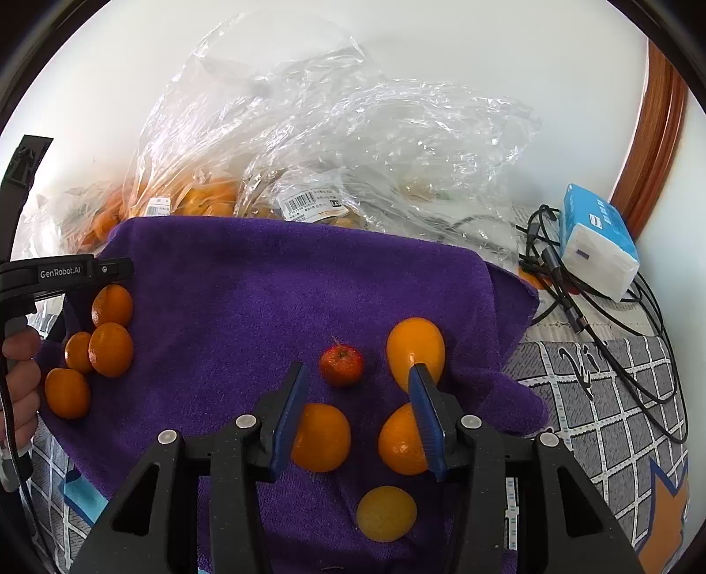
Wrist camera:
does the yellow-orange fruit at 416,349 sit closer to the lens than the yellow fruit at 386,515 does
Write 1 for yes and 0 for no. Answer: 0
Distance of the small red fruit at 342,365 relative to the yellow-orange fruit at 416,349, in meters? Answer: It's about 0.038 meters.
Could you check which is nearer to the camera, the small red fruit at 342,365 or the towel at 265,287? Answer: That's the small red fruit.
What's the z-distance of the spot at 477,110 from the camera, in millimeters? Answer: The spot at 477,110 sits about 155 millimeters away.
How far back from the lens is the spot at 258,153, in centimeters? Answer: I'd say 23.9 centimeters.
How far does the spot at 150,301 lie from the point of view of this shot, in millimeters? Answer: The camera is 176 millimeters from the spot at 150,301.
